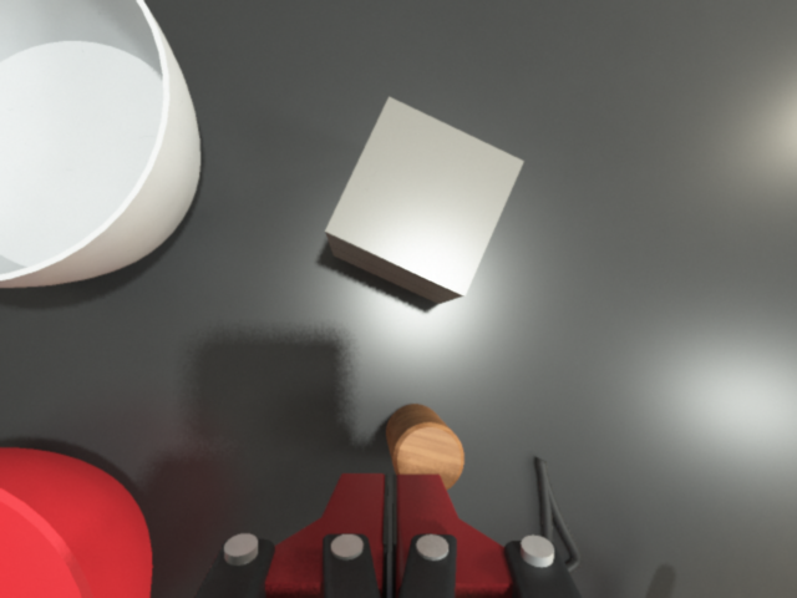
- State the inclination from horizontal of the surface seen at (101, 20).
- Approximately 77°
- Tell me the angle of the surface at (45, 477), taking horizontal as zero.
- Approximately 85°
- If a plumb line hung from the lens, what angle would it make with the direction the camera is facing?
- Approximately 6°
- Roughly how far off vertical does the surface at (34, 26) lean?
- Approximately 15°
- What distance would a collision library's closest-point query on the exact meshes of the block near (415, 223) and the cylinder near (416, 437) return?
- Approximately 0.047 m
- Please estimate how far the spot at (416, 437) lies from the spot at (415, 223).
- Approximately 0.077 m
